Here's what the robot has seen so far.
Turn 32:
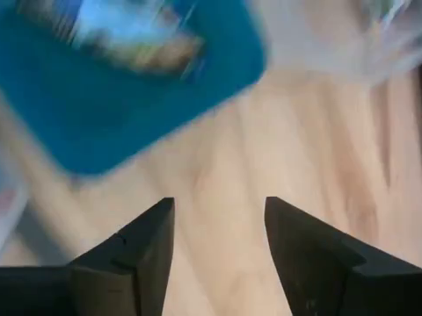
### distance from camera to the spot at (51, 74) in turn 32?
~18.6 cm

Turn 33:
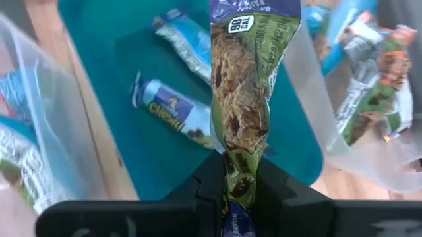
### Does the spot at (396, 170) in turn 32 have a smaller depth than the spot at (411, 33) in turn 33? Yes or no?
No

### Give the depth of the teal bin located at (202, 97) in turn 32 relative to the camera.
~17.3 cm

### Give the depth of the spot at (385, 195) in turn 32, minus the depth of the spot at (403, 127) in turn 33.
6.8 cm

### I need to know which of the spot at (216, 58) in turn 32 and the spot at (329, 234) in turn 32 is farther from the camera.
The spot at (216, 58) in turn 32

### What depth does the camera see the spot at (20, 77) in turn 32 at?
~18.0 cm

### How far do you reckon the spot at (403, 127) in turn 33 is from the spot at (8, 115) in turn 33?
~35.8 cm

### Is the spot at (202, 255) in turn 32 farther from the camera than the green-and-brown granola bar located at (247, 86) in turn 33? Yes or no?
Yes

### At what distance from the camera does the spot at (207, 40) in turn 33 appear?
~19.2 cm

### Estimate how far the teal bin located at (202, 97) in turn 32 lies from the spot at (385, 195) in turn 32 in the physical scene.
~22.4 cm

